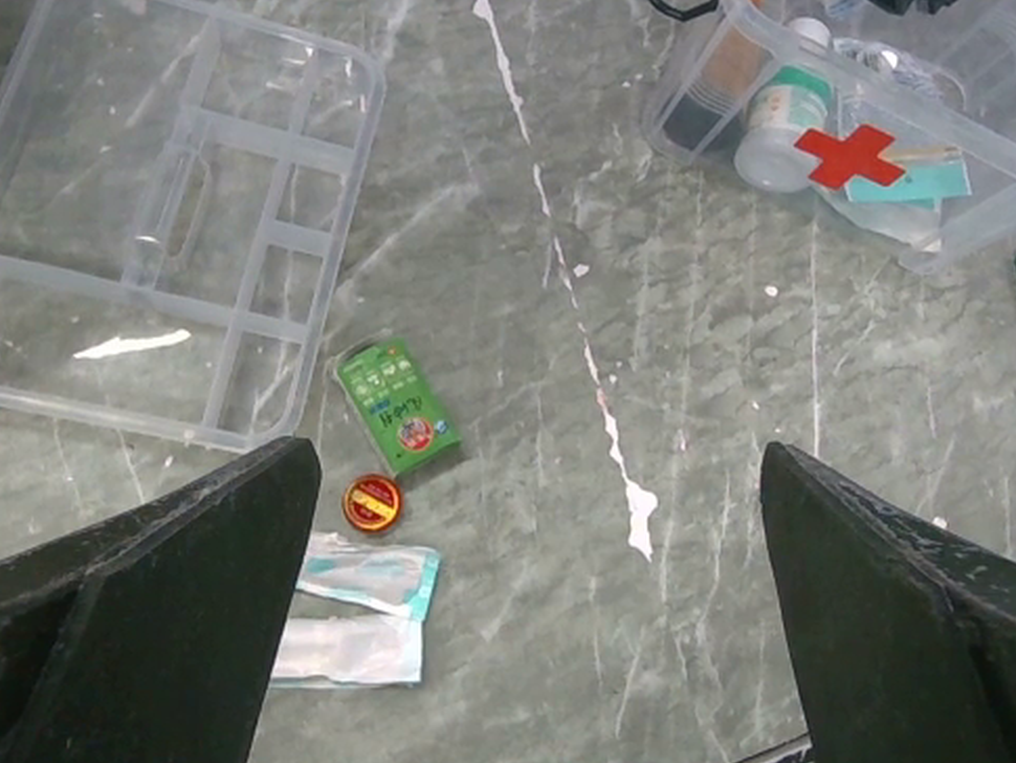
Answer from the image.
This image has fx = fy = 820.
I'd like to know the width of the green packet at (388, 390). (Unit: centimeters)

3.2 centimetres.

